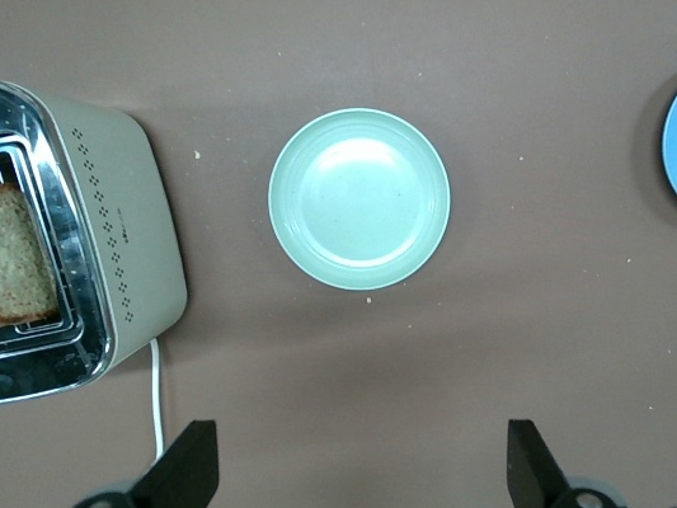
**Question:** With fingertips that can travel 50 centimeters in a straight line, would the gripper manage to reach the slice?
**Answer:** Yes.

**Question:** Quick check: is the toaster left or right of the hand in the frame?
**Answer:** left

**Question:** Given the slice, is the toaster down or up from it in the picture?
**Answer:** up

